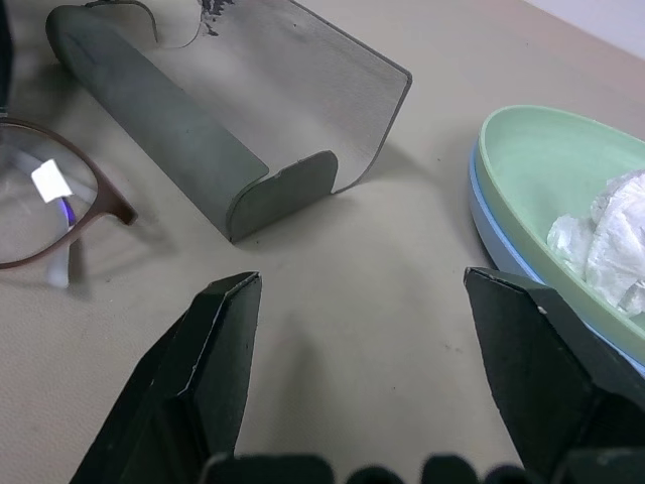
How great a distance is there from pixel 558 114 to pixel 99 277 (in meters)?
0.25

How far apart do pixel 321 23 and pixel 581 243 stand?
0.485 feet

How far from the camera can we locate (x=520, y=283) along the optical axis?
0.267 ft

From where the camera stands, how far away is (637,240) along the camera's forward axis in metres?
0.14

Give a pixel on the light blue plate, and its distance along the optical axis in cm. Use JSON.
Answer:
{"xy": [482, 207], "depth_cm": 16.2}

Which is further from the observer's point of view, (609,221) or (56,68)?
(56,68)

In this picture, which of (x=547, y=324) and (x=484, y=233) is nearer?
(x=547, y=324)

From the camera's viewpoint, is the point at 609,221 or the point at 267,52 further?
the point at 267,52

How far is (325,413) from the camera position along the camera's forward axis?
0.12m

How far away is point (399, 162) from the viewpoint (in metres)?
0.21

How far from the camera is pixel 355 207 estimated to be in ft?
0.59

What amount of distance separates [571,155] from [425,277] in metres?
0.15

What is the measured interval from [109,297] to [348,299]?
0.08 m

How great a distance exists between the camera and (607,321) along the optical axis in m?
0.12

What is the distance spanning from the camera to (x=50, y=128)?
6.62 inches

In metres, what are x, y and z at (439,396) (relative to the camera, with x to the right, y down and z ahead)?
(0.041, 0.052, 0.133)

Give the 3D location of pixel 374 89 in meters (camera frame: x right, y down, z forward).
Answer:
(0.026, -0.068, 0.176)

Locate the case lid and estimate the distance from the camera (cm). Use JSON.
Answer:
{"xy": [301, 82], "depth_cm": 20.4}

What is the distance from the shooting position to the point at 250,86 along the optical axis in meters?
0.23
